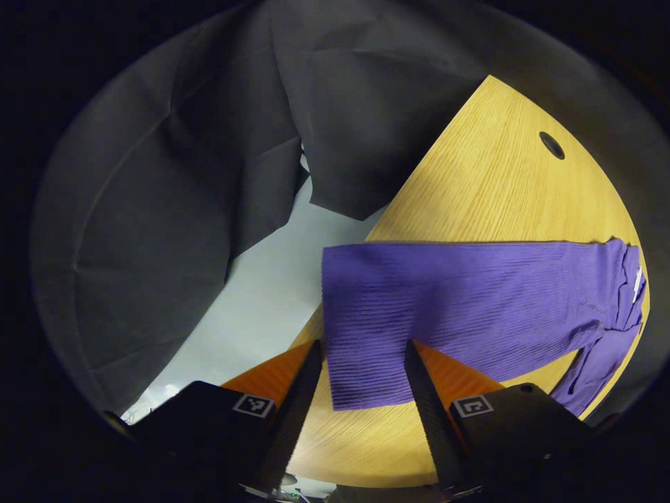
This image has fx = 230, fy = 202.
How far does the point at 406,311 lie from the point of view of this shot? 14.5 centimetres
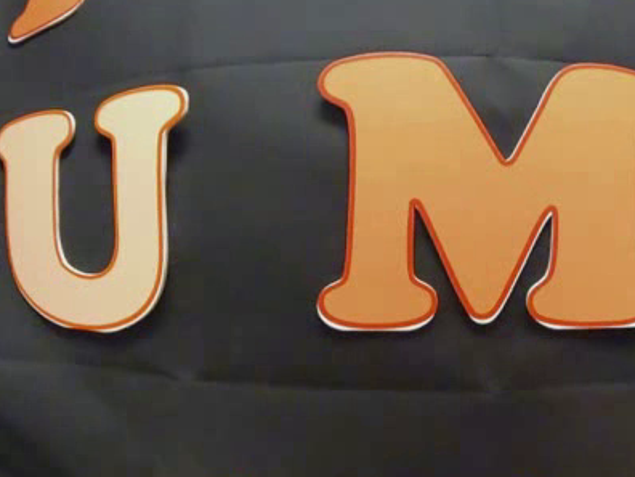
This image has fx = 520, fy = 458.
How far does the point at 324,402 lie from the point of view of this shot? 52.6 centimetres
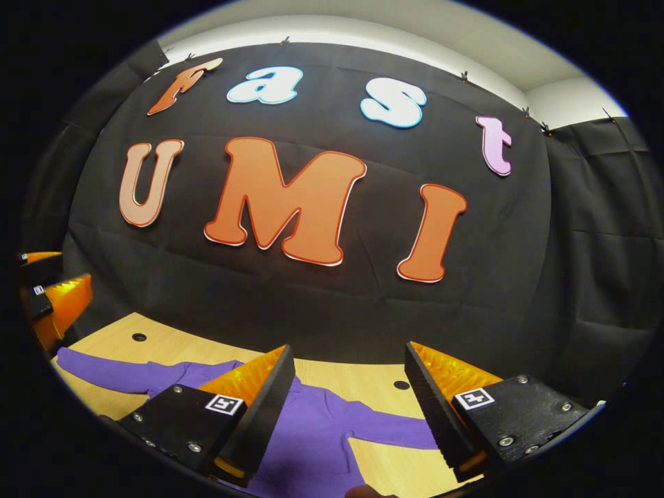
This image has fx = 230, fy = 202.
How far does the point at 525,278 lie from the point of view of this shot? 62.2 centimetres
